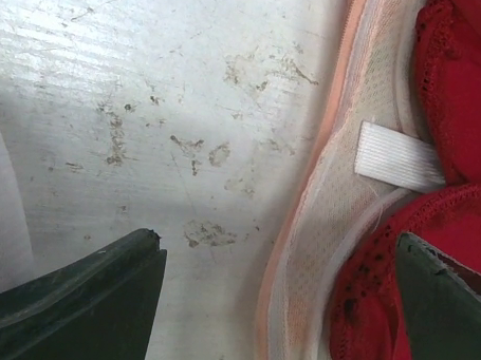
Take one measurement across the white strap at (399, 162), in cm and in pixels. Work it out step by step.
True size ≈ 2.2 cm
Opposite edges: (393, 184), (408, 136)
Size in the image = √((408 − 393)² + (184 − 136)²) = 50 px
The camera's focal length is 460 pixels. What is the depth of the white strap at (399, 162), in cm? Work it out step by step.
Distance from the camera = focal length × true size / size in the image = 460 × 2.2 / 50 = 20.2 cm
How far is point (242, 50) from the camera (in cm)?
17.7
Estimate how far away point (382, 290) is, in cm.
18.1
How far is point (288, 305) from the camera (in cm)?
17.8
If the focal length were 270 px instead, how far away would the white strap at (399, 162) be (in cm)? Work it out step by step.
Distance from the camera = focal length × true size / size in the image = 270 × 2.2 / 50 = 11.9 cm
